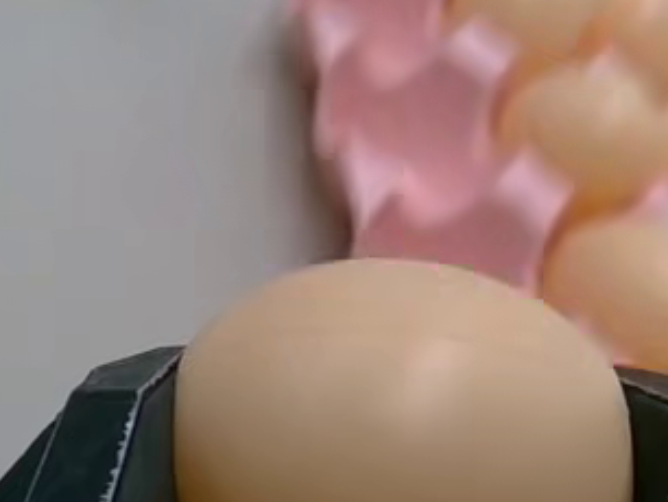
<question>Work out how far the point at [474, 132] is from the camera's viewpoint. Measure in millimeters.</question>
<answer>roughly 224mm</answer>
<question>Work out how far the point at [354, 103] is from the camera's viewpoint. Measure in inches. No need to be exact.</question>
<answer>roughly 8in</answer>
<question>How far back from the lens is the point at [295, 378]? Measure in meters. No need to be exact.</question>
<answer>roughly 0.08m</answer>
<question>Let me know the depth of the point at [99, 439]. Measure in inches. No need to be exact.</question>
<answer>roughly 3in</answer>
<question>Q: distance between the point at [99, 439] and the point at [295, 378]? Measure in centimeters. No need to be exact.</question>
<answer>roughly 2cm</answer>
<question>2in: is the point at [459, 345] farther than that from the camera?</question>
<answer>yep</answer>
